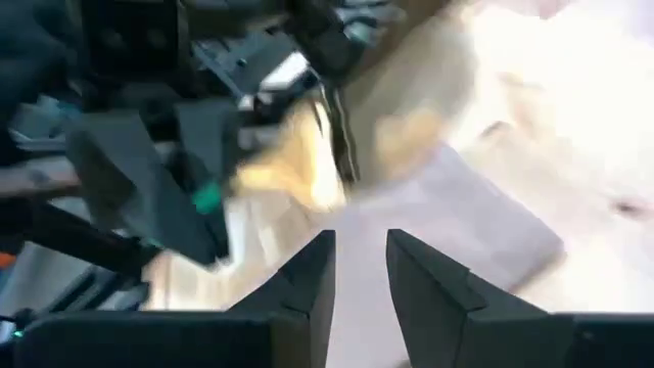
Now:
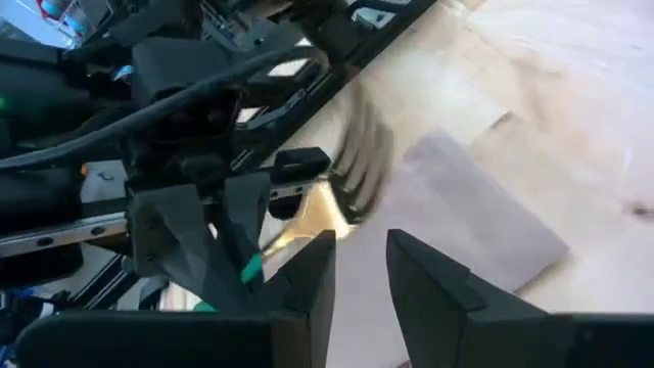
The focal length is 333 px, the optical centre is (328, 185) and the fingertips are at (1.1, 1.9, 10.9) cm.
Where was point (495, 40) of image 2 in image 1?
[480, 56]
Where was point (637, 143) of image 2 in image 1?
[618, 147]
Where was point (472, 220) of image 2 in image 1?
[469, 220]
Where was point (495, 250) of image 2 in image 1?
[491, 247]
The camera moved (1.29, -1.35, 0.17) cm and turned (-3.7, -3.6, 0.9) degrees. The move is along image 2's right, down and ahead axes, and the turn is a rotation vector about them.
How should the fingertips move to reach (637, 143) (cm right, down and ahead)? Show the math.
Same point in image 1: (618, 147)
Lens distortion: small
Without the rotation = (618, 147) rotated by (3.7, 3.6, -0.9) degrees = (659, 117)
Parallax in y = 117 - 143 = -26 px
Pixels from centre = 117 - 185 = -68 px
Depth = (focal length × move down - pixels from centre × move ahead) / parallax = (333 × (-1.35) - (-68) × 0.17) / (-26) = (-449.55 - (-11.56)) / (-26) = -437.99 / (-26) = 16.8 cm
Right of the camera ≈ 15.8 cm
Down from the camera ≈ -2.2 cm
From the fingertips = (right, down, depth) - fingertips = (15.8, -2.2, 16.8) - (1.1, 1.9, 10.9) = (14.7, -4.1, 5.9) cm
Between the fingers? no
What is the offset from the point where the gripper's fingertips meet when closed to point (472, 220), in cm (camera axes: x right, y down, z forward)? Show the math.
Same point in image 1: (469, 220)
Lens distortion: small
Without the rotation = (469, 220) rotated by (3.7, 3.6, -0.9) degrees = (494, 197)
Parallax in y = 197 - 220 = -23 px
Pixels from centre = 197 - 185 = 12 px
Depth = (focal length × move down - pixels from centre × move ahead) / parallax = (333 × (-1.35) - 12 × 0.17) / (-23) = (-449.55 - 2.04) / (-23) = -451.59 / (-23) = 19.6 cm
Right of the camera = (x - centre x) × depth / focal length = (472 - 328) × 19.6 / 333 = 8.5 cm
Down from the camera = (y - centre y) × depth / focal length = (220 - 185) × 19.6 / 333 = 2.1 cm
From the fingertips = (right, down, depth) - fingertips = (8.5, 2.1, 19.6) - (1.1, 1.9, 10.9) = (7.4, 0.2, 8.7) cm
Between the fingers? no
